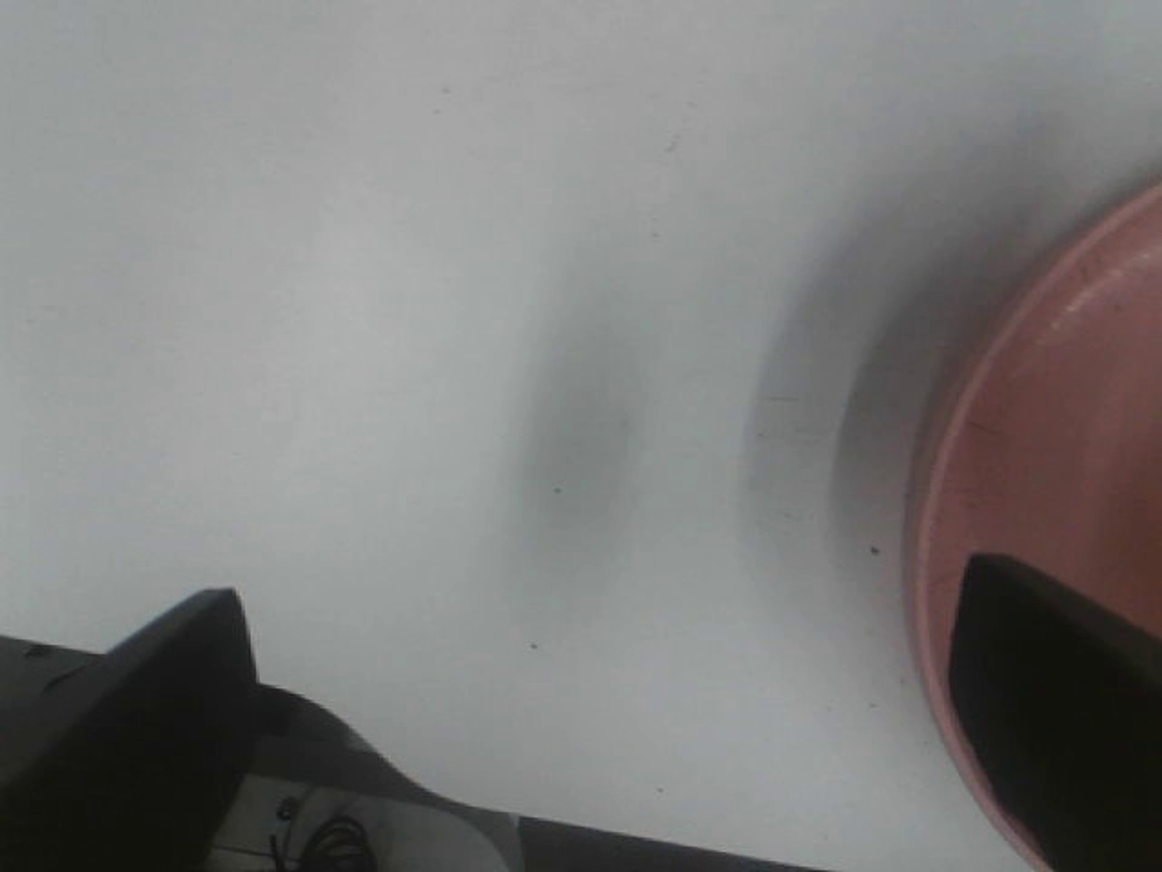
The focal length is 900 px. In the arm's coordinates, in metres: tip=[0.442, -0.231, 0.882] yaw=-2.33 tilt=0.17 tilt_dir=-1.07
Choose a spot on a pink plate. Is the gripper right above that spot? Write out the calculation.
Pink plate: pixel (1039, 471)
Going straight down, the gripper lands at: (560, 440)
Offset right in the picture ~ 0.129 m
Offset up in the picture ~ -0.006 m
Picture right, in the arm's axes = (cos(yaw), sin(yaw)) = (cos(-2.33), sin(-2.33)) = (-0.688, -0.725)
Picture up, in the arm's axes = (-sin(yaw), cos(yaw)) = (0.725, -0.688)
Move = offset right * picture right + offset up * picture up = 0.129 * (-0.688, -0.725) + (-0.006) * (0.725, -0.688) = (-0.093, -0.089) m
New position = tip + move = (0.442, -0.231) + (-0.093, -0.089) = (0.349, -0.320) m
Length of the move = sqrt((-0.093)**2 + (-0.089)**2) = 0.129 m
Lined up (within 0.02 m)? 0.129 >= 0.02, so no
